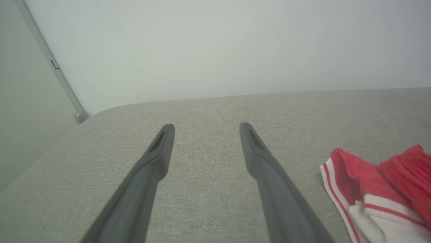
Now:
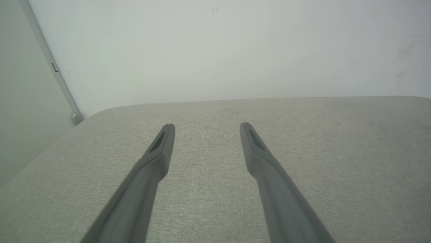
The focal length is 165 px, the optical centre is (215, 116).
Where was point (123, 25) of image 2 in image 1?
[122, 15]
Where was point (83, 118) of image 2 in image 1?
[87, 117]
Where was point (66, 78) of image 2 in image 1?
[67, 76]
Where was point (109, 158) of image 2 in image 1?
[101, 174]
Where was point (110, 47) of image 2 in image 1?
[109, 40]
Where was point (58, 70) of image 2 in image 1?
[58, 67]
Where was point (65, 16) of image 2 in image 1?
[60, 8]
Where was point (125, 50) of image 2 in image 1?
[125, 43]
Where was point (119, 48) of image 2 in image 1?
[119, 41]
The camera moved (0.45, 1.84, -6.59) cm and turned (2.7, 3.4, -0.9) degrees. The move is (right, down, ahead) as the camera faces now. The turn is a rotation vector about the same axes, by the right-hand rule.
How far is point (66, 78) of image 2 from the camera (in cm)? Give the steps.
In image 1: (67, 76)
Lens distortion: too large to triangulate
Estimated depth ≈ 69.1 cm
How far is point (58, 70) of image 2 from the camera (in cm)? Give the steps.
In image 1: (58, 67)
Lens distortion: too large to triangulate
Estimated depth ≈ 66.7 cm
